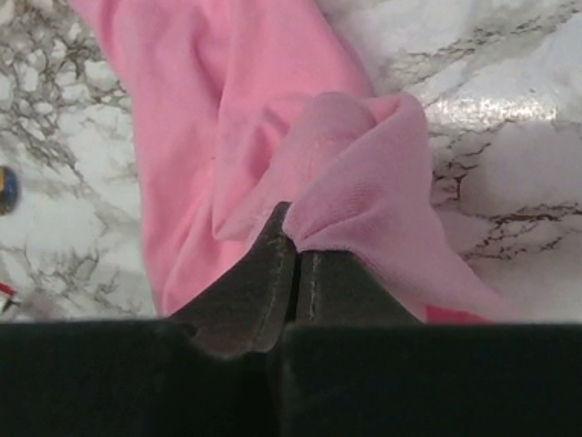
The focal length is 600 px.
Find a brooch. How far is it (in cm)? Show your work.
Position in the image: (3, 190)
Endpoints: (5, 165), (5, 214)
Span in pixels = 214 - 165 = 49 px
True span ≈ 4.3 cm
Distance = focal length * true span / span in pixels = 600 * 4.3 / 49 = 52.7 cm
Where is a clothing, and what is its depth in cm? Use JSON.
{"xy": [190, 43], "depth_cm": 38.2}
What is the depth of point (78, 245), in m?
0.47
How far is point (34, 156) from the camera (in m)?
0.50
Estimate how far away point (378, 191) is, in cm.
14.6
